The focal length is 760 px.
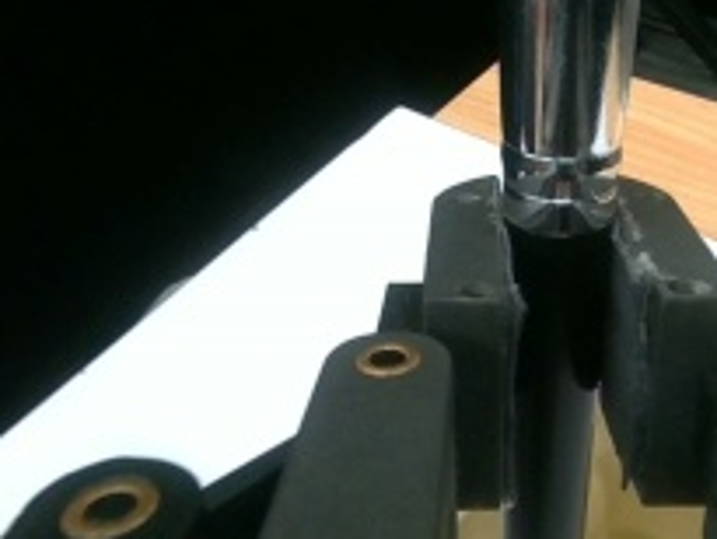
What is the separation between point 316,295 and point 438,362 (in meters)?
0.344

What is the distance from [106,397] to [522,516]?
365 mm

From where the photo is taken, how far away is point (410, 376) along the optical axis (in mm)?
73

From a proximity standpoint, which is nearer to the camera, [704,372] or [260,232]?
[704,372]

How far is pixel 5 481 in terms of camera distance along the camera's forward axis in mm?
426

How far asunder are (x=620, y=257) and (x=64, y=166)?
0.672m

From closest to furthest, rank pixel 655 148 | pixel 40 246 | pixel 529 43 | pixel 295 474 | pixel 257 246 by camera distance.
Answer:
pixel 295 474, pixel 529 43, pixel 655 148, pixel 257 246, pixel 40 246

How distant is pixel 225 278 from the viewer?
46.1cm

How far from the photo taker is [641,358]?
79 mm

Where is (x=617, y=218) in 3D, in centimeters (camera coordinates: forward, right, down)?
(9.3, 3.3, -0.7)

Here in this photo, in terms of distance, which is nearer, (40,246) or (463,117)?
(463,117)

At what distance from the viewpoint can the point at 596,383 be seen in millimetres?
98

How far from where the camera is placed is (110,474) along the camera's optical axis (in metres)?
0.068

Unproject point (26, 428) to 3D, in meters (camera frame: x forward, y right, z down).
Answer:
(0.447, -0.176, 0.086)

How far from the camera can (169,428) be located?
1.312 ft

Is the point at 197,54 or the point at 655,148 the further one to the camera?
the point at 197,54

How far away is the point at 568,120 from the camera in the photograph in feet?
0.278

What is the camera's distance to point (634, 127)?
1.390 feet

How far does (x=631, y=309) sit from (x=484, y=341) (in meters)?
0.018

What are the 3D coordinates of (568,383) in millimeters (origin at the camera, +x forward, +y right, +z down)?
(97, 28, 15)

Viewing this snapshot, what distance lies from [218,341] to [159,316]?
2.11 inches

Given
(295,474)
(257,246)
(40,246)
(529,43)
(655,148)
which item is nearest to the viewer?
(295,474)
